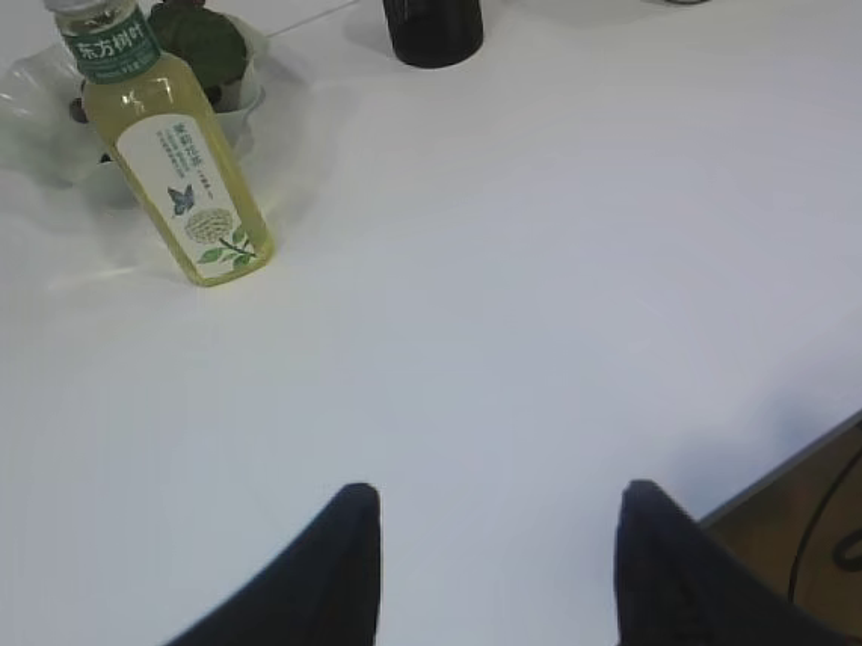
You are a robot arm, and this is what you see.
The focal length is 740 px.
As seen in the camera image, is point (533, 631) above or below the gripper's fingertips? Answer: below
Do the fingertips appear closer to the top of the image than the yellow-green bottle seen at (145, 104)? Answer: no
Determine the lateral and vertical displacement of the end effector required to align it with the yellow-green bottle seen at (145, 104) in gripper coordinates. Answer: 18.3cm to the left / 4.6cm up
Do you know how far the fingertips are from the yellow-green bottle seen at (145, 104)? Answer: ~36.4cm
